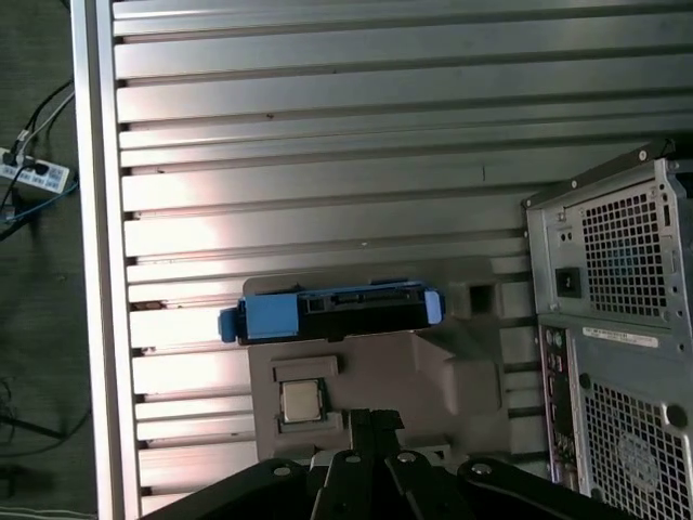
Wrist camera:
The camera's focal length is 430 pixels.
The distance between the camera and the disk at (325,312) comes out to nine inches.
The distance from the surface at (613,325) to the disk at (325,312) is seven inches.
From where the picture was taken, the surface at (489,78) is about fifteen inches away.
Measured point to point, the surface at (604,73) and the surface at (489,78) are four inches apart.
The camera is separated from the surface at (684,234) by eight inches.
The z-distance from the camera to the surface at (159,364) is fifteen inches.
